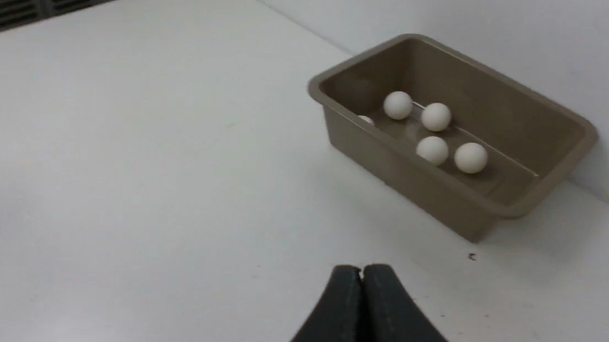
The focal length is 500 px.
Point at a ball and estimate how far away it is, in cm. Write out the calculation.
Pixel: (470, 156)
Edge pixels: (454, 157), (487, 157)
Size in the image = 487 - 454 = 33 px
Real size ~ 4.1 cm
Distance from the camera = focal length * real size / size in the image = 500 * 4.1 / 33 = 62.1 cm
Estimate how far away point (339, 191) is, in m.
0.613
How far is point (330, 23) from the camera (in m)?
0.843
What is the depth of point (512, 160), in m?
0.685
